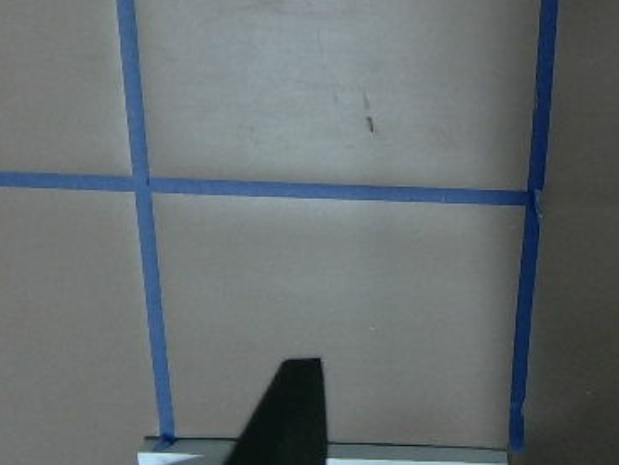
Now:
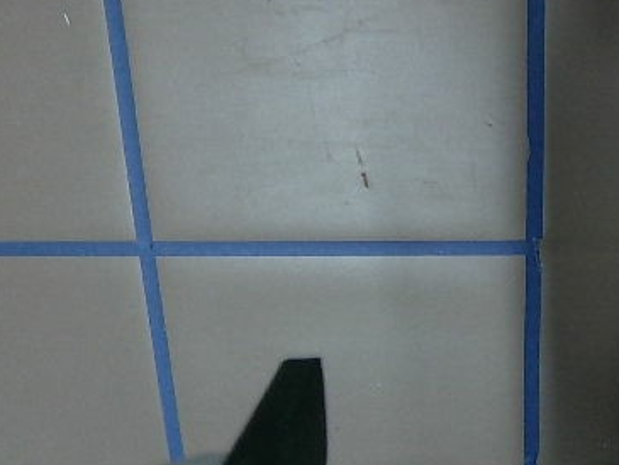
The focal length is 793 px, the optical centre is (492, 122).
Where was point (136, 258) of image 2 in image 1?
[131, 194]
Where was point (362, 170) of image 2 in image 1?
[368, 114]
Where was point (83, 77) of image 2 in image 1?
[84, 5]
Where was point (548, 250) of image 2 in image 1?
[548, 201]
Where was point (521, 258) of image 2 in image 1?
[521, 208]
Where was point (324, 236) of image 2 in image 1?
[326, 179]
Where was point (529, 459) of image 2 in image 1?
[515, 404]
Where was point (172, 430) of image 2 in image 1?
[159, 367]
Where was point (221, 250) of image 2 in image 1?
[219, 189]
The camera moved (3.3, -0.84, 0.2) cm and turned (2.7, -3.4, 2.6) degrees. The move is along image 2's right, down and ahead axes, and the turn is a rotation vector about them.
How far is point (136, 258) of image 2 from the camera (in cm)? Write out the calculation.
Match in image 1: (131, 194)
Lens distortion: small
Without the rotation = (131, 194) rotated by (-2.7, 3.4, -2.6) degrees = (189, 245)
Disparity in x = 189 - 136 = 53 px
Pixels from centre = 189 - 492 = -303 px
Depth = (focal length * move right - pixels from centre * move ahead) / disparity = (793 * 3.3 - (-303) * 0.2) / 53 = (2616.9 - (-60.6)) / 53 = 2677.5 / 53 = 50.5 cm
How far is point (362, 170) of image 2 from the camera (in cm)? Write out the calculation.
Match in image 1: (368, 114)
Lens distortion: small
Without the rotation = (368, 114) rotated by (-2.7, 3.4, -2.6) degrees = (416, 156)
Disparity in x = 416 - 362 = 54 px
Pixels from centre = 416 - 492 = -76 px
Depth = (focal length * move right - pixels from centre * move ahead) / disparity = (793 * 3.3 - (-76) * 0.2) / 54 = (2616.9 - (-15.2)) / 54 = 2632.1 / 54 = 48.7 cm
